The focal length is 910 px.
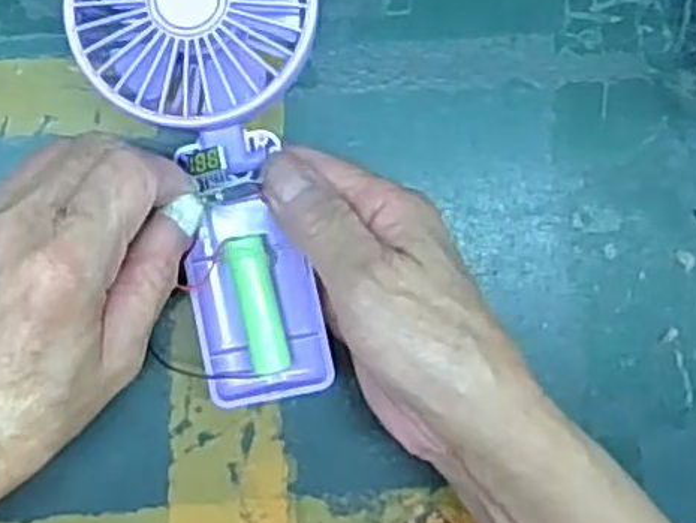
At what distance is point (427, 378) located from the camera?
0.946 feet

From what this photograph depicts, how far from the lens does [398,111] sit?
0.362 metres

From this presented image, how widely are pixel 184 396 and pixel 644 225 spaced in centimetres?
19.4

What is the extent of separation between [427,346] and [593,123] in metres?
0.141

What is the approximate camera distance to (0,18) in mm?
339

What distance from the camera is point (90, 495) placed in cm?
35.0

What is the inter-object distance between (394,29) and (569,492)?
0.595ft

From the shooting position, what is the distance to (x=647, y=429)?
0.377 m

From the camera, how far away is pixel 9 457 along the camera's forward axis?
0.896 feet

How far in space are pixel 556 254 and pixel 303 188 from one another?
11.7 cm

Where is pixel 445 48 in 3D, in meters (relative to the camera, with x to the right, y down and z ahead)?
(0.039, -0.087, 0.362)

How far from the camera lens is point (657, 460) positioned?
0.377 metres

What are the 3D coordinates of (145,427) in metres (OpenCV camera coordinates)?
(-0.076, 0.060, 0.353)

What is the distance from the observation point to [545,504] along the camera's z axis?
11.87 inches

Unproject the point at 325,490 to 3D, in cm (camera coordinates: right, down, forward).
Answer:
(-0.9, 8.4, 36.2)

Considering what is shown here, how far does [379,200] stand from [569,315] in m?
0.106

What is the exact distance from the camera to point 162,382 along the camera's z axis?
35.4 centimetres
